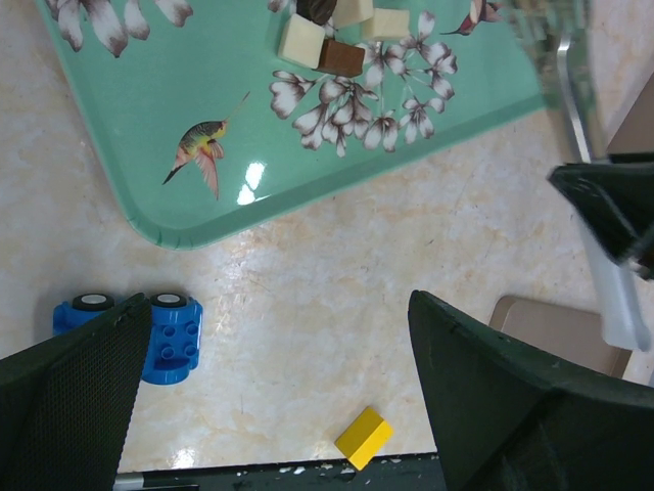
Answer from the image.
Input: Getting the green tray seen at 162,79 to the brown chocolate cube seen at 340,61 means moving it which way on screen, right or left?
Output: Right
Input: For the green tray seen at 162,79, the stationary target, which direction must the yellow block seen at 367,434 be moved horizontally in the image?
Output: Left
Input: On screen, relative to the yellow block seen at 367,434, is the brown chocolate cube seen at 340,61 up or down?
Output: Up
Input: Tell me whether the yellow block seen at 367,434 has to head closer to the camera or farther from the camera to reach the green tray seen at 162,79.
Output: Closer
Input: In the frame, which way do you look from the yellow block seen at 367,434 to find the green tray seen at 162,79: down or up?
Output: Up
